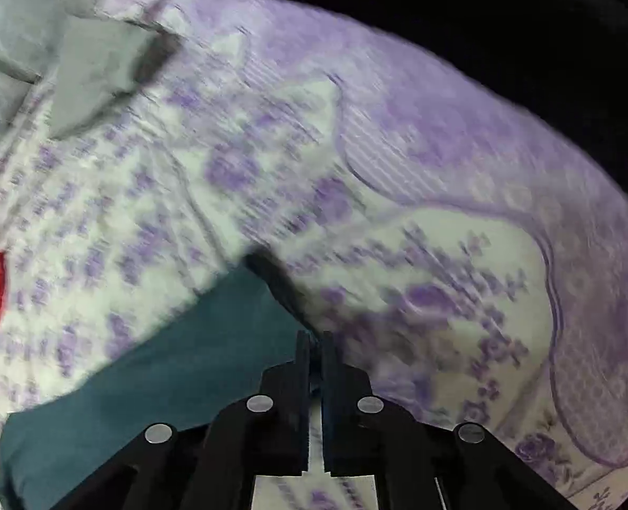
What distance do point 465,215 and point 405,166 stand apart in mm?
49

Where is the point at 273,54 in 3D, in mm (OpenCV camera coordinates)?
(-42, -210, 294)

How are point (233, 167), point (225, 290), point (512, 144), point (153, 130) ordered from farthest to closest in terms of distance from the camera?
point (153, 130) > point (233, 167) > point (225, 290) > point (512, 144)

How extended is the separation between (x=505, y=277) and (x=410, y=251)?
0.054 metres

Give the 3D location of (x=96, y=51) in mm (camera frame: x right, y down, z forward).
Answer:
(-358, -337, 369)

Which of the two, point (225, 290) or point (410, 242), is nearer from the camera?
point (410, 242)

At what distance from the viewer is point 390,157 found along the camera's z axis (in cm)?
19.5

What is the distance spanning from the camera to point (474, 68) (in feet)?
0.616

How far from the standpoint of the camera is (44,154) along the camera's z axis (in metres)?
0.457

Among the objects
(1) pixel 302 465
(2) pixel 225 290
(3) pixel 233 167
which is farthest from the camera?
(3) pixel 233 167

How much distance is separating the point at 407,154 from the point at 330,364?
5.62 inches

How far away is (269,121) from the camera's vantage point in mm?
254

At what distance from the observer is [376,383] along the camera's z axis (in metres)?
0.155

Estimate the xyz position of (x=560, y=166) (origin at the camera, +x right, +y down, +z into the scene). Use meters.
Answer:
(0.144, -0.052, 0.146)

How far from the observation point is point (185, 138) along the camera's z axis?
0.305 meters

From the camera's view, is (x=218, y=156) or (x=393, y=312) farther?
(x=218, y=156)

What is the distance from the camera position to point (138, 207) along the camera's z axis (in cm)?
29.7

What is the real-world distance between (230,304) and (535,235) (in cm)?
18.7

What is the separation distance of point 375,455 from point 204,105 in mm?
352

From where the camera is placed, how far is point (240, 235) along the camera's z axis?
0.224 metres

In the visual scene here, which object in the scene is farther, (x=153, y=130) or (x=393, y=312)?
(x=153, y=130)

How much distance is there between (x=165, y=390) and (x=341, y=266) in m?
0.154

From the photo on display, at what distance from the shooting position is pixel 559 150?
0.148 m
